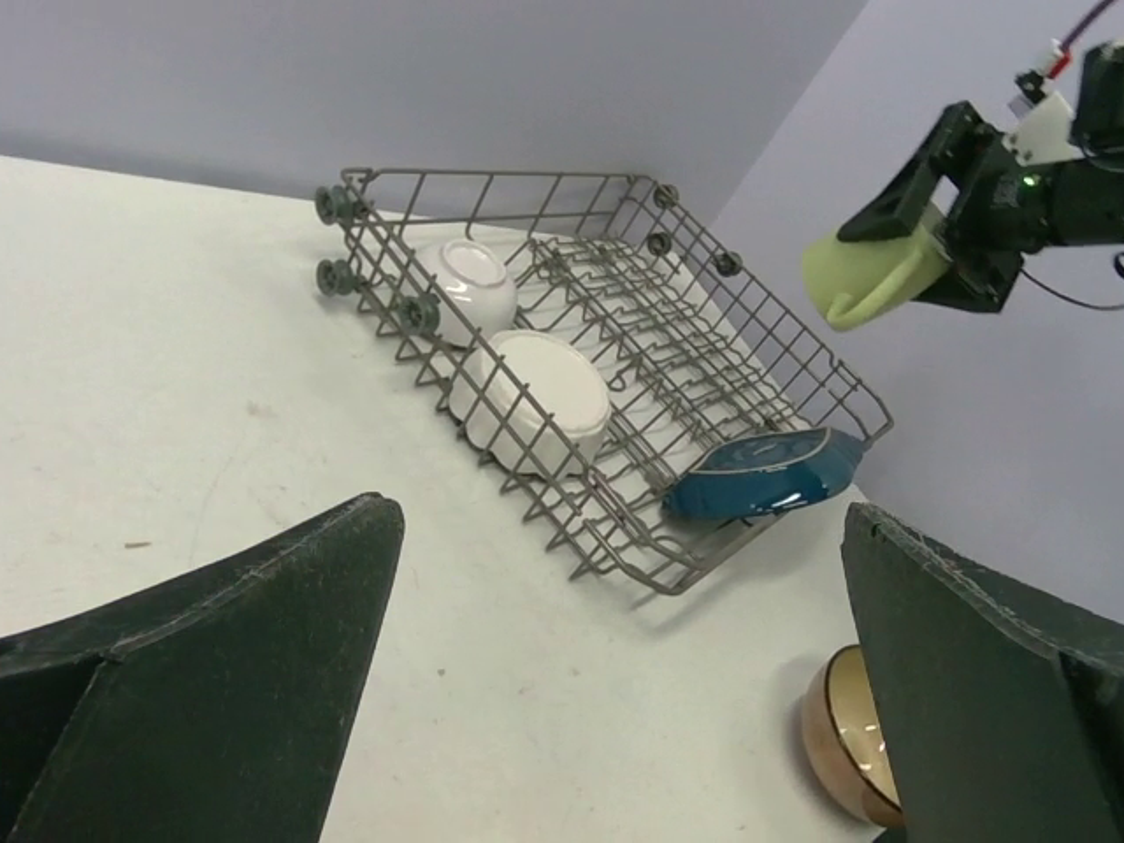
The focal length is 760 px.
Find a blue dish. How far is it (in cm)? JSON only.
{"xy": [775, 473], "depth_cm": 62.7}
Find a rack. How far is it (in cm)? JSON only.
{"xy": [717, 367], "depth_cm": 89.9}
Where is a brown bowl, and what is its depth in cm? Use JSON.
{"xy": [842, 738], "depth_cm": 52.5}
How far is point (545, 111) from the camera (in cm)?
77.6
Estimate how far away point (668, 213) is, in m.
0.985
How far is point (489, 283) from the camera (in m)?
0.664
